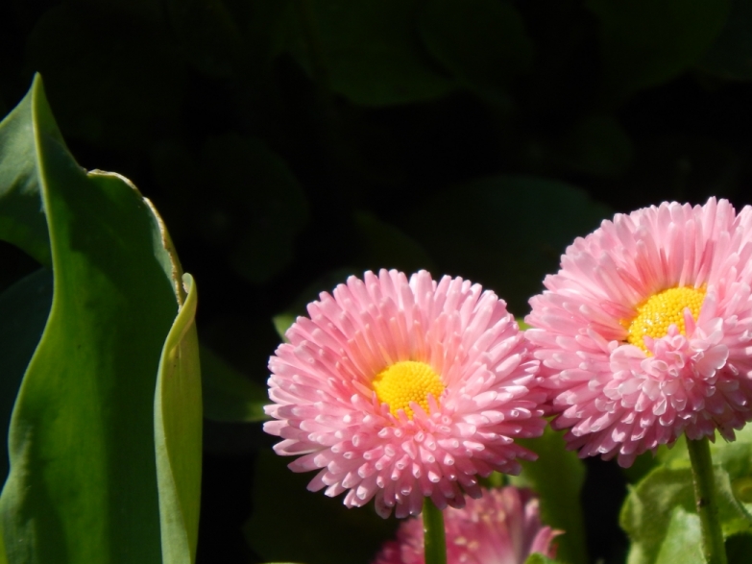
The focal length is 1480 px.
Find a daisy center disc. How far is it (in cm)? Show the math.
Location: (664, 313)
Opposite edges: (627, 336), (705, 287)
Size in pixels = √((705 - 627)² + (336 - 287)²) = 92 px
Actual size ≈ 1.2 cm
Depth = focal length · actual size / size in pixels = 1480 · 1.2 / 92 = 19.3 cm
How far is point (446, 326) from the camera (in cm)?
19.4
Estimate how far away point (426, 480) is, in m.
0.184
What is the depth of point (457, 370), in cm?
19.2
